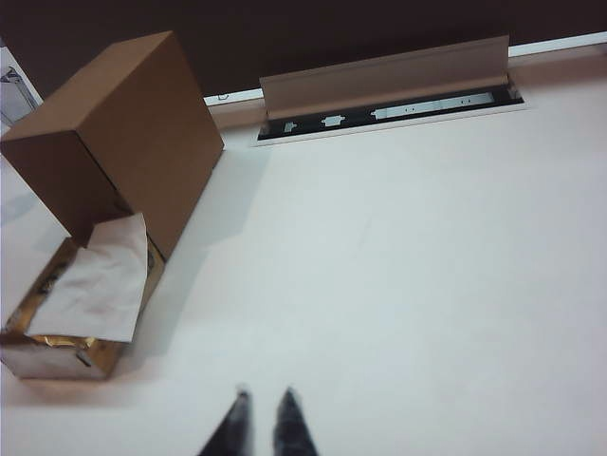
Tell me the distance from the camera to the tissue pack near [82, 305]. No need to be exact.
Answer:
15 inches.
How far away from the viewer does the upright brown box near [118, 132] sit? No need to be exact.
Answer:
17 inches.
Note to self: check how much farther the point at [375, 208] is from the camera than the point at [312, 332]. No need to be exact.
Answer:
4 inches.
